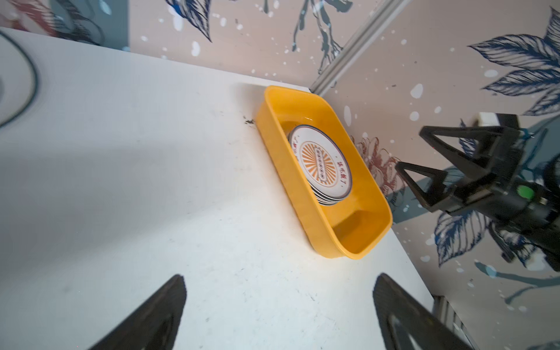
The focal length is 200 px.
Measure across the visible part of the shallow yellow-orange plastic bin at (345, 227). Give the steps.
Actual size ~ 35.1 cm
Edges: (281, 87), (365, 254)
Apparent size = sqrt((365 - 281)**2 + (254 - 87)**2) = 187 px
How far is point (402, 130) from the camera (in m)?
0.57
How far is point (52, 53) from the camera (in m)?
0.26
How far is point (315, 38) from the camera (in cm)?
54.7
